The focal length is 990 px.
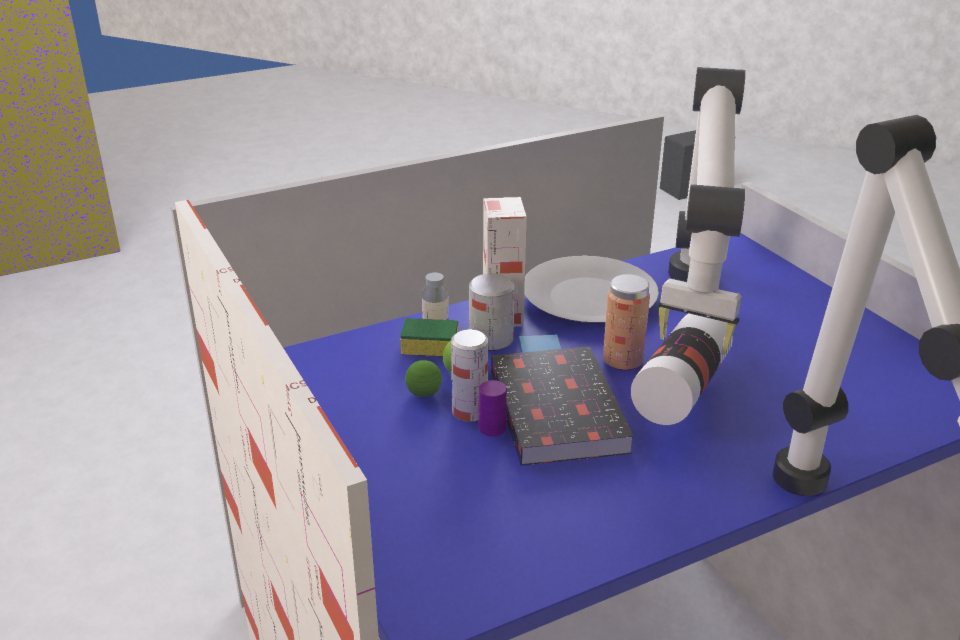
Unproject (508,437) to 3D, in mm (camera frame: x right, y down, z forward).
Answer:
(41, 171, 1437)

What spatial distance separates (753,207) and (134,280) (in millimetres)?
2448

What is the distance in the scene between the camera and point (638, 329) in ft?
5.064

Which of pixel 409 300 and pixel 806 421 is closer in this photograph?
pixel 806 421

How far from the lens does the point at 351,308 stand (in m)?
2.036

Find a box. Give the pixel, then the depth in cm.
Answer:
[506, 245], 161.6 cm

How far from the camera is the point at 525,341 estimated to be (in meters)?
1.653

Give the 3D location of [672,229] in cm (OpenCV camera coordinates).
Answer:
(77.6, -36.5, 398.7)

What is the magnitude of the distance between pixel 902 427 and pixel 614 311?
455mm

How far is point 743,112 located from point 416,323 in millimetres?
3665

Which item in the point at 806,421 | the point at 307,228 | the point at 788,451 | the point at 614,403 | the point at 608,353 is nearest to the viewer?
the point at 806,421

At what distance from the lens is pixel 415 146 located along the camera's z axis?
15.608 ft

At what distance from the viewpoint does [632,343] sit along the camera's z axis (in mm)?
1554

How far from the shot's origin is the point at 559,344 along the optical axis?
164.6 cm

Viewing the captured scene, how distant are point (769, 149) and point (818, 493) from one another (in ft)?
12.092

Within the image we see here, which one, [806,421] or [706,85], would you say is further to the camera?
[706,85]

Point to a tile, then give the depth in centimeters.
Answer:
[539,343], 164.8 centimeters

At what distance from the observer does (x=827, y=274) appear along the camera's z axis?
182.4cm

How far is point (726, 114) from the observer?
150.1 cm
